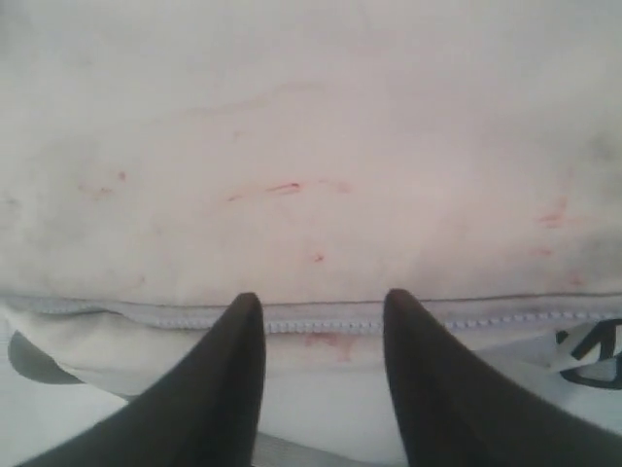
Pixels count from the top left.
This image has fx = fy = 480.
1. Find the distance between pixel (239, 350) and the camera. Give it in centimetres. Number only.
9.3
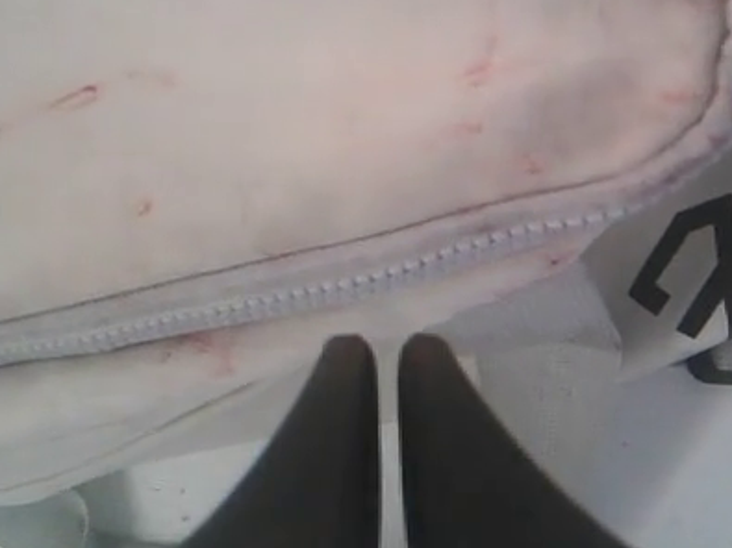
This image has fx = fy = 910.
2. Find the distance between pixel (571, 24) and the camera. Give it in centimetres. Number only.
12.9
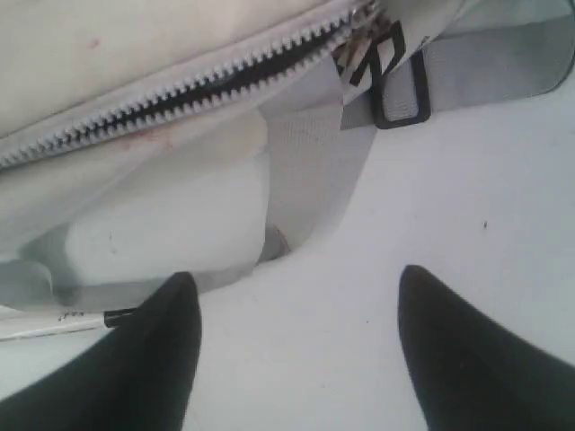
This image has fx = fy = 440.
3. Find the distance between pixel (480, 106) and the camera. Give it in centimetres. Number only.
25.0
